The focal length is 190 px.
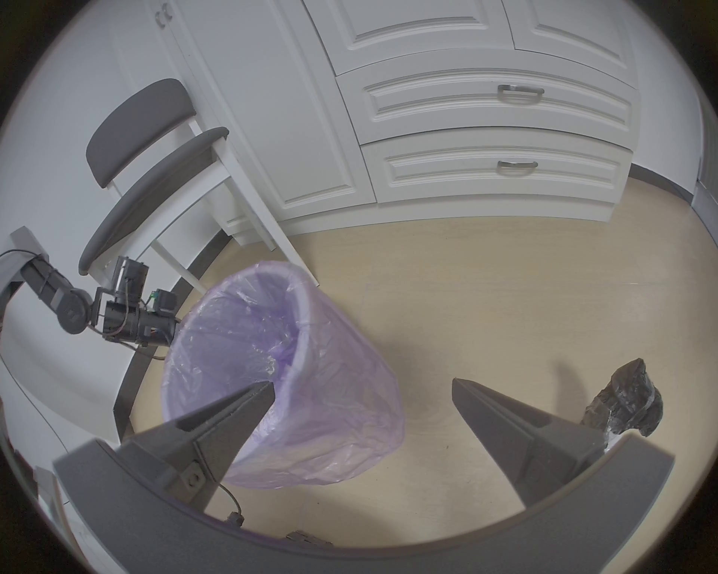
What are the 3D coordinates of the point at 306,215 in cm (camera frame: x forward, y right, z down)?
(69.2, -19.6, -27.0)

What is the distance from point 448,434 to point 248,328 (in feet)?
1.170

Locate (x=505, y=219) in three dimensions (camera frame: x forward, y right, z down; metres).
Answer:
(0.476, 0.440, -0.203)

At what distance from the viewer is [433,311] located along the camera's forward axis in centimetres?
38.6

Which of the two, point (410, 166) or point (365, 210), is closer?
point (410, 166)

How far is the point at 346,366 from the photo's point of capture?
170mm

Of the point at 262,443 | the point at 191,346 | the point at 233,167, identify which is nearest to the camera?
the point at 262,443

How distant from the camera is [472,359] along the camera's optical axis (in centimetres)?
30.1

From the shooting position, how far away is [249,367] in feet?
0.910

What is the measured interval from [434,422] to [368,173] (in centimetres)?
60.0

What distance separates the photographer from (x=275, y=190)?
61.2 cm

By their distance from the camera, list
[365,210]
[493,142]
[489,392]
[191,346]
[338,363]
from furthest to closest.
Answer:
[365,210], [493,142], [191,346], [338,363], [489,392]

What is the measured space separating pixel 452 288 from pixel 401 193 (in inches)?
12.29

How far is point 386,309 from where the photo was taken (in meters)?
0.429

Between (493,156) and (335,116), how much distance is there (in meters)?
0.404

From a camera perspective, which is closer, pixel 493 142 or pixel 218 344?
pixel 218 344

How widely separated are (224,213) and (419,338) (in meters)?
0.949

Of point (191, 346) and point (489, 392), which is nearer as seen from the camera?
point (489, 392)

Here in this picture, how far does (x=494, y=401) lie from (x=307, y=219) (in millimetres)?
757

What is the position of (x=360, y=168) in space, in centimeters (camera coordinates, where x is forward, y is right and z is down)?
(49.2, 0.4, -33.3)

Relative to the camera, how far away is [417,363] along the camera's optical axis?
33.3 centimetres

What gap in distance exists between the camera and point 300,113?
386mm

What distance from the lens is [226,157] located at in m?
0.265
